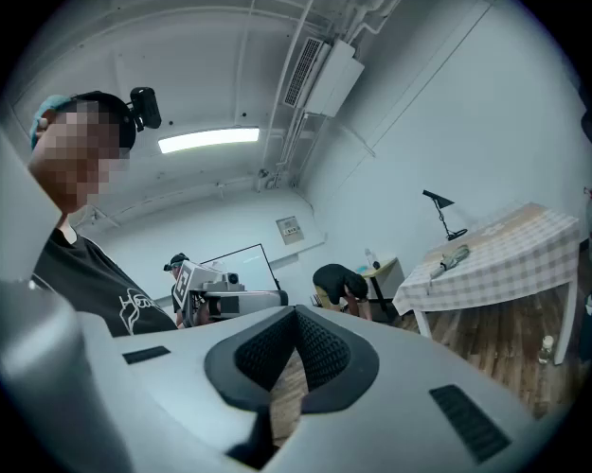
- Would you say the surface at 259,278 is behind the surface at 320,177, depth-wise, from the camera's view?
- no
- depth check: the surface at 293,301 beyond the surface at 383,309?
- yes
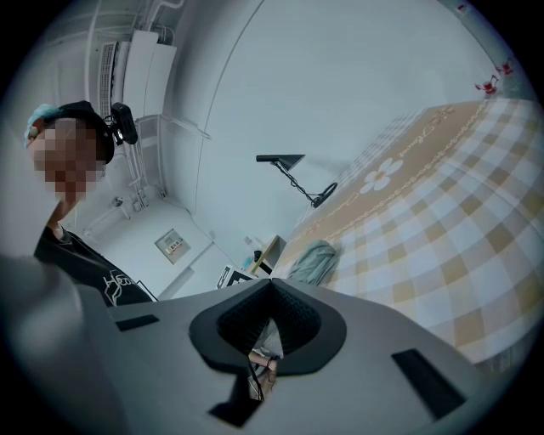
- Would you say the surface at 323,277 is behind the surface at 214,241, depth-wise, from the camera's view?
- no
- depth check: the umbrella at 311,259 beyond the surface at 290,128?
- no
